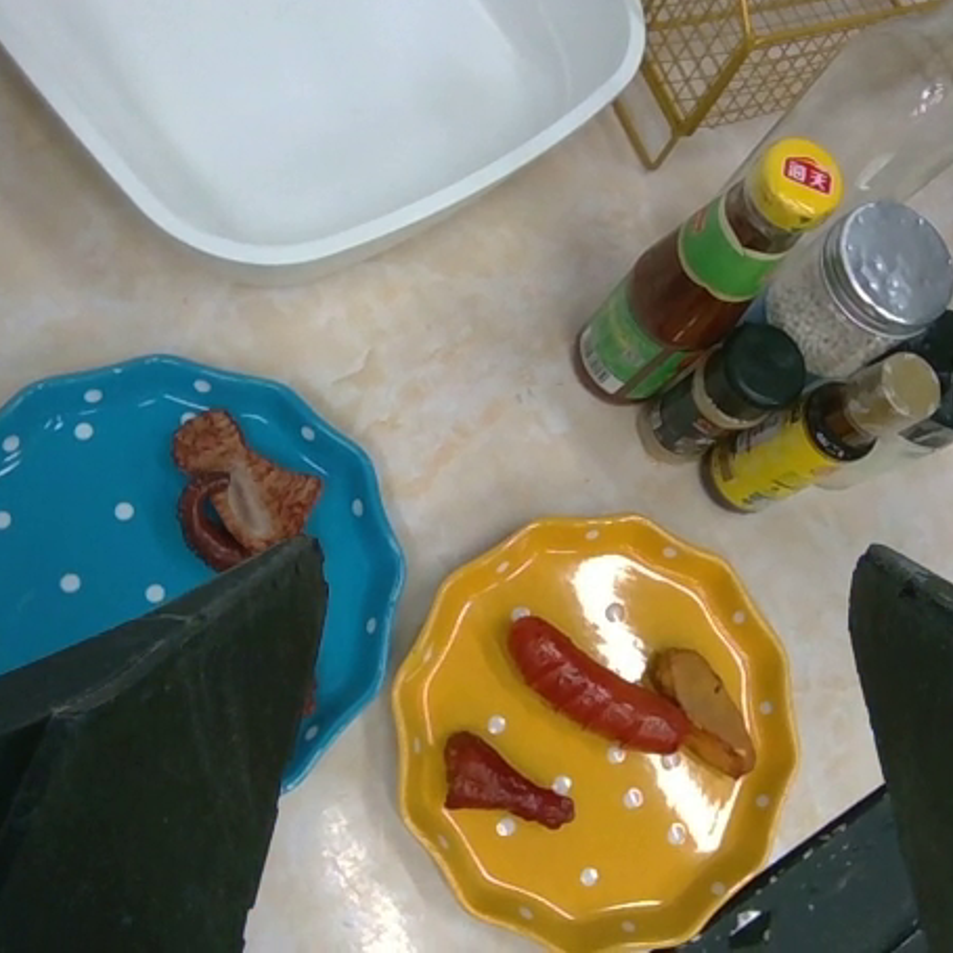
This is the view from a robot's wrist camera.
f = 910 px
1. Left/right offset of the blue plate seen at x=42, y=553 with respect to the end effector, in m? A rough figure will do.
Should be 0.22 m to the left.
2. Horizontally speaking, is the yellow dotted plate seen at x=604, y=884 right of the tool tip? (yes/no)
Yes
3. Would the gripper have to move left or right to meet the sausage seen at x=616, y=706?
Should be right.
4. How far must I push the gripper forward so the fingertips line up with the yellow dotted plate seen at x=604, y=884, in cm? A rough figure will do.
Estimated 3 cm.
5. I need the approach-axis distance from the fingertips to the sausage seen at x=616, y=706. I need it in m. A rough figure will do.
That'd be 0.09 m.
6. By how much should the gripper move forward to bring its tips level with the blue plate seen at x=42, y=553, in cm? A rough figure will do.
13 cm ahead.
